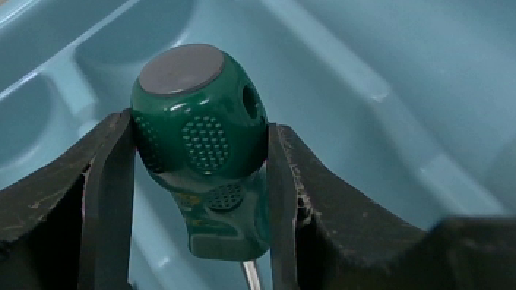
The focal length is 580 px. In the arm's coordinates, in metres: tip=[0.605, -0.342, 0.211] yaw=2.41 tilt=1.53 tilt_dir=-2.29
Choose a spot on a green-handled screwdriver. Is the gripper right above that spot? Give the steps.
Green-handled screwdriver: at (198, 112)
Spot straight below the gripper: (198, 137)
Error right in the image ~ 0.007 m
Error up in the image ~ -0.006 m, after correcting for the viewing angle (in raw pixels, the point is above the landing spot)
Image right, in the arm's axes = (cos(yaw), sin(yaw)) = (cos(2.41), sin(2.41)) = (-0.744, 0.668)
Image up, in the arm's axes = (-sin(yaw), cos(yaw)) = (-0.668, -0.744)
Move = error right * image right + error up * image up = 0.007 * (-0.744, 0.668) + (-0.006) * (-0.668, -0.744) = (-0.001, 0.009) m
Goal = tip + move = (0.605, -0.342) + (-0.001, 0.009) = (0.604, -0.333) m
Length of the move = sqrt((-0.001)**2 + 0.009**2) = 0.009 m
Lined up (within 0.02 m)? 0.009 < 0.02, so yes
